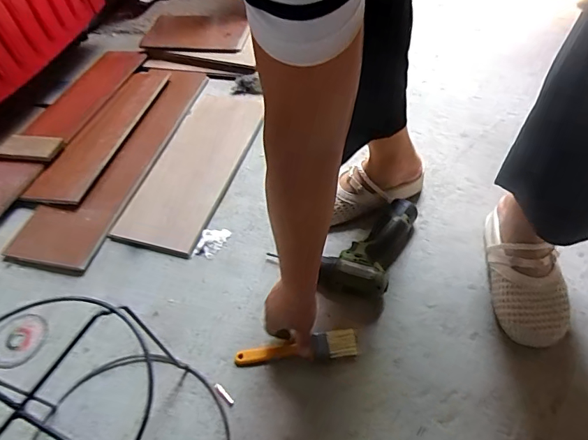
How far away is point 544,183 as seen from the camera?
55.9 centimetres

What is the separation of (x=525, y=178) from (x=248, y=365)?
0.473m

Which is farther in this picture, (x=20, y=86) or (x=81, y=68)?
(x=81, y=68)

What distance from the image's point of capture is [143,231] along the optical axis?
80.1 cm

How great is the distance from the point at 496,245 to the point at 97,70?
1.052 metres

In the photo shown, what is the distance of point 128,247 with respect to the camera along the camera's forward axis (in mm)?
780

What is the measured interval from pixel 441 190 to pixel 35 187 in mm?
809

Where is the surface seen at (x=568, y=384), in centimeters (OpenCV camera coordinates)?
(37.4, 22.5, 56.8)

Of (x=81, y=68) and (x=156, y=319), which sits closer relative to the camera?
(x=156, y=319)

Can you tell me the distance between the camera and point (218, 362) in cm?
63.7

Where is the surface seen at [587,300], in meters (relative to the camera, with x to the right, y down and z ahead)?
(0.461, 0.126, 0.652)

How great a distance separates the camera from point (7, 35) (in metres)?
0.920

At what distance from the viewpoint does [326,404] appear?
590 millimetres

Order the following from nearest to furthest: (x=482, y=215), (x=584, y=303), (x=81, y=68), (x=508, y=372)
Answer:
(x=508, y=372) → (x=584, y=303) → (x=482, y=215) → (x=81, y=68)

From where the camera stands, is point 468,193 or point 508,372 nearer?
point 508,372

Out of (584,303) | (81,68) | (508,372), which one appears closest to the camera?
(508,372)

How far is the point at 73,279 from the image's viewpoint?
0.753 metres

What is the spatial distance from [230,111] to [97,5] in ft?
1.775

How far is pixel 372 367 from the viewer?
614 mm

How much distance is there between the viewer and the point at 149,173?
34.94 inches

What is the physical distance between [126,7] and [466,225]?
124.6cm

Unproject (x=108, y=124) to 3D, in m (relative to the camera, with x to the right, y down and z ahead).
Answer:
(-0.428, -0.221, 0.984)

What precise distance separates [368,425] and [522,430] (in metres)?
0.199
